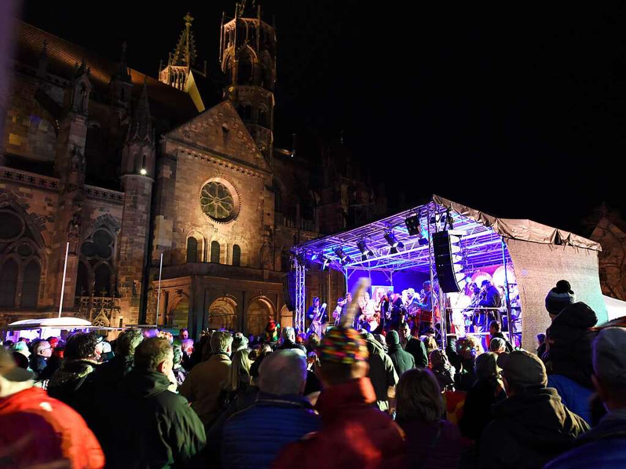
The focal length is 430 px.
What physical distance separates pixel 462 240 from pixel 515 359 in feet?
42.6

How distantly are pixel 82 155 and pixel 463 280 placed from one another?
57.4 ft

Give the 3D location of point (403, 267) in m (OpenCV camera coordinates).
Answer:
(3.89, 1.42, 18.50)

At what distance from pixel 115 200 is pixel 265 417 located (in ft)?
69.6

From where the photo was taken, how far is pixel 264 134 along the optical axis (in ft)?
94.4

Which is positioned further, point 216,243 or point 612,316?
point 216,243

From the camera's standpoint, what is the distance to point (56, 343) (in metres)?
8.44

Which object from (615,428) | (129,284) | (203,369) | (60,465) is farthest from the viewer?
(129,284)

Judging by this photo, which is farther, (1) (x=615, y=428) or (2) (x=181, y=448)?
(2) (x=181, y=448)

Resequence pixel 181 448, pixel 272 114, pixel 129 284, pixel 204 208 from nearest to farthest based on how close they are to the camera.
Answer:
pixel 181 448, pixel 129 284, pixel 204 208, pixel 272 114

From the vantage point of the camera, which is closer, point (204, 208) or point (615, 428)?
point (615, 428)

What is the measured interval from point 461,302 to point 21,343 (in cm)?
1201

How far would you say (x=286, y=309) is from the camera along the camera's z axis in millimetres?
25000

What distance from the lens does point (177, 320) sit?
21562mm

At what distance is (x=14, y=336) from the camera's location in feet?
48.6

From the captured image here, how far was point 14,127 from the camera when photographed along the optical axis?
21328 mm

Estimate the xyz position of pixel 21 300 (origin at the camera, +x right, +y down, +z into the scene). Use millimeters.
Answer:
(-12334, 2798, 18234)

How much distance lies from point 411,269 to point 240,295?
8.67m

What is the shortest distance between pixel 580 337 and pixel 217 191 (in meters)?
23.6

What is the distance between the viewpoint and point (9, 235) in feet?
60.1

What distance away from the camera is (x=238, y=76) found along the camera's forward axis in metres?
29.0

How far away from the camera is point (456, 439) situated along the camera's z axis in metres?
2.49

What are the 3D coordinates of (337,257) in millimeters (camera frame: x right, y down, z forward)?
(980, 931, 17250)
